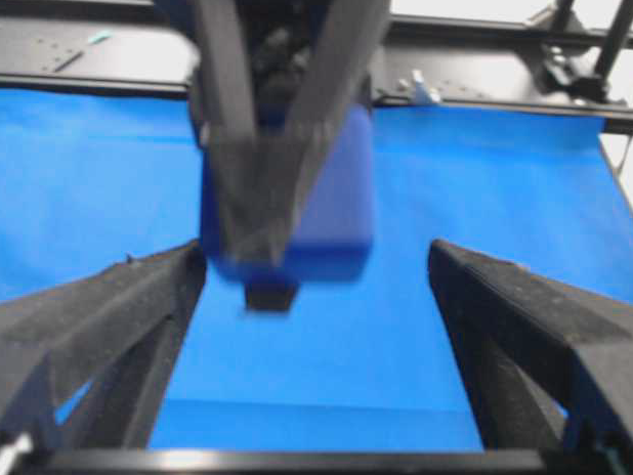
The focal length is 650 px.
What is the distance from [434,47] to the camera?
0.75m

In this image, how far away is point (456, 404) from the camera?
1.444ft

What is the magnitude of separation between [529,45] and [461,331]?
0.71 meters

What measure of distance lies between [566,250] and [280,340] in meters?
0.26

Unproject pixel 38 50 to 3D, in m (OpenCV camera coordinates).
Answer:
(-0.296, -0.199, 0.686)

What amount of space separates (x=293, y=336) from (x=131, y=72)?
0.36 metres

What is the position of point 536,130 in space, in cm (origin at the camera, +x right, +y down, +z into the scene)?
(21.3, -10.4, 63.3)

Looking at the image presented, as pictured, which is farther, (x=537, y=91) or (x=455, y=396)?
(x=537, y=91)

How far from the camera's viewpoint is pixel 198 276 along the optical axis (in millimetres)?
160

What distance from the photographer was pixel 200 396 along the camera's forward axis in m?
0.43

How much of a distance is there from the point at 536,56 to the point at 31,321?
0.75 metres

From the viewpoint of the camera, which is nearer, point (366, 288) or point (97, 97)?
point (366, 288)

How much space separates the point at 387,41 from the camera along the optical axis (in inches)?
29.57

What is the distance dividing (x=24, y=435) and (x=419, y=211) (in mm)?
495

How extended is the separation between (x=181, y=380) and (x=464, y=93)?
431mm

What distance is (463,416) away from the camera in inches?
17.13

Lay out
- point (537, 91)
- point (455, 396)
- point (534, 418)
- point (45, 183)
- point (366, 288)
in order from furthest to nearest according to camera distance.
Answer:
point (537, 91) → point (45, 183) → point (366, 288) → point (455, 396) → point (534, 418)

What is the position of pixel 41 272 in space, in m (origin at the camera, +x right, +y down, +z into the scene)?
(-0.207, 0.027, 0.488)

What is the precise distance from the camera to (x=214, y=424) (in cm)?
41.6

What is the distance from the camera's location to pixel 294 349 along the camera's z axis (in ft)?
1.51

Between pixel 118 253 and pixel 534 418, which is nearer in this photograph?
pixel 534 418

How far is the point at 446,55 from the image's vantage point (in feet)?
2.43

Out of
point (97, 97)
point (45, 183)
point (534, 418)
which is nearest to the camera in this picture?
point (534, 418)
